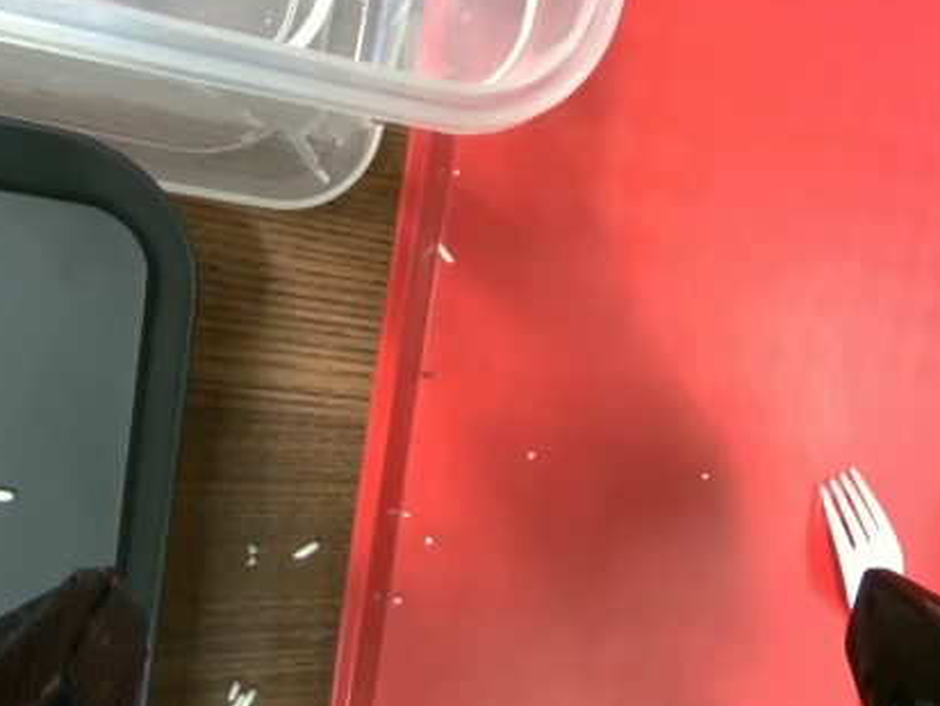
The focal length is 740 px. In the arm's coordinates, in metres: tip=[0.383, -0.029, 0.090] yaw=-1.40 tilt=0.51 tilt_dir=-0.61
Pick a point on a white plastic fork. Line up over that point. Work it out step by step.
White plastic fork: pixel (863, 536)
Spot straight below the gripper: (346, 438)
Gap right in the picture ≈ 0.176 m
Gap up in the picture ≈ -0.048 m
Picture right, in the arm's axes = (cos(yaw), sin(yaw)) = (cos(-1.40), sin(-1.40)) = (0.170, -0.985)
Picture up, in the arm's axes = (-sin(yaw), cos(yaw)) = (0.985, 0.170)
Move = gap right · picture right + gap up · picture up = 0.176 · (0.170, -0.985) + (-0.048) · (0.985, 0.170) = (-0.017, -0.182) m
New position = tip + move = (0.383, -0.029) + (-0.017, -0.182) = (0.366, -0.211) m
Length of the move = √((-0.017)² + (-0.182)²) = 0.183 m
Lined up already (within 0.02 m)? 0.183 ≥ 0.02, so no
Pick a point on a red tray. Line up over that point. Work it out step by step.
Red tray: pixel (793, 276)
Spot straight below the gripper: (346, 438)
Gap right in the picture ≈ 0.142 m
Gap up in the picture ≈ 0.041 m
Picture right, in the arm's axes = (cos(yaw), sin(yaw)) = (cos(-1.40), sin(-1.40)) = (0.170, -0.985)
Picture up, in the arm's axes = (-sin(yaw), cos(yaw)) = (0.985, 0.170)
Move = gap right · picture right + gap up · picture up = 0.142 · (0.170, -0.985) + 0.041 · (0.985, 0.170) = (0.065, -0.133) m
New position = tip + move = (0.383, -0.029) + (0.065, -0.133) = (0.448, -0.162) m
Length of the move = √(0.065² + (-0.133)²) = 0.148 m
Lined up already (within 0.02 m)? 0.148 ≥ 0.02, so no
